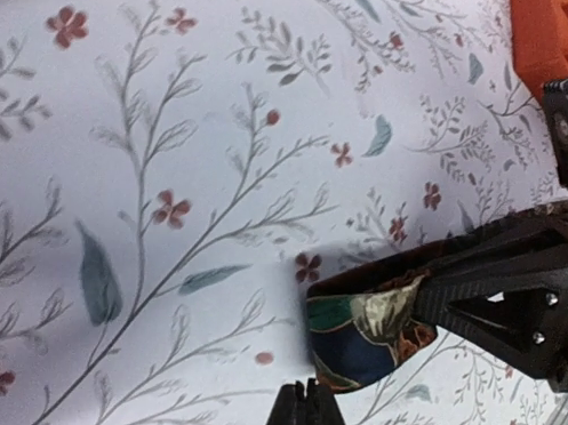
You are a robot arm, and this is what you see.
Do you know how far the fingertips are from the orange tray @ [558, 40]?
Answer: about 34.6 centimetres
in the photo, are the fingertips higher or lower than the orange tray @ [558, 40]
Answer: lower
